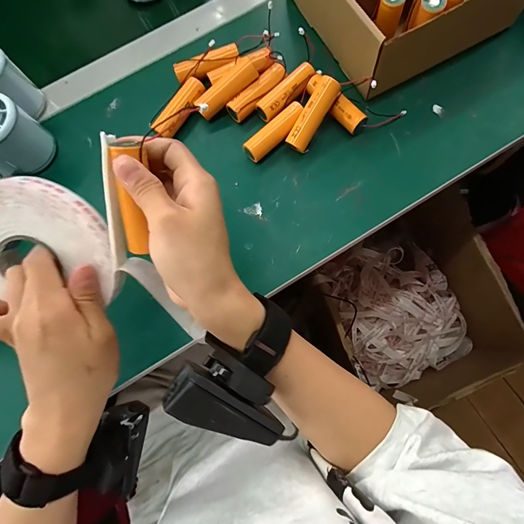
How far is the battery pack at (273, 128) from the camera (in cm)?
33.3
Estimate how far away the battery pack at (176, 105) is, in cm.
34.0
